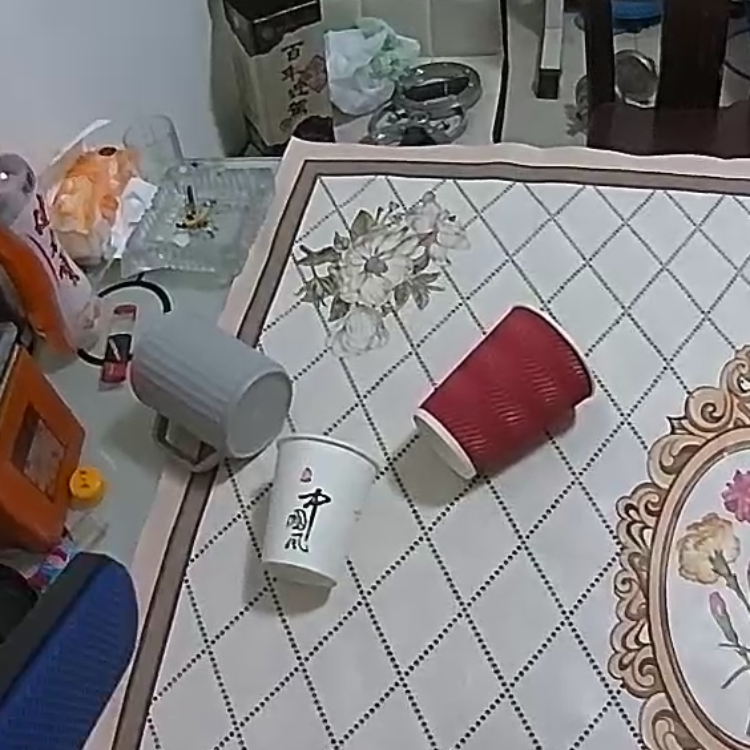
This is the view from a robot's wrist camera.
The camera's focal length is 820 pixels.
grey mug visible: true
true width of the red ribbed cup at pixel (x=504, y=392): 4.8 inches
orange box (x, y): (x=23, y=456)
